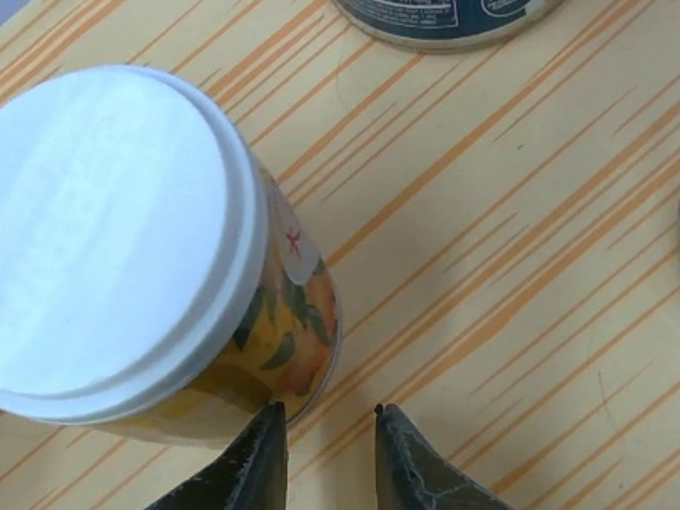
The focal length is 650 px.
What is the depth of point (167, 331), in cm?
9.5
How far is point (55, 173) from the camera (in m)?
0.103
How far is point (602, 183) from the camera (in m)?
0.165
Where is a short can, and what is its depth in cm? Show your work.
Location: (96, 233)
Edge pixels: (108, 428), (167, 73)
Span in pixels = sqrt((167 - 108)^2 + (428 - 73)^2) = 360 px
Physical span ≈ 5.8 cm
Depth = focal length * physical span / span in pixels = 650 * 5.8 / 360 = 10.5 cm
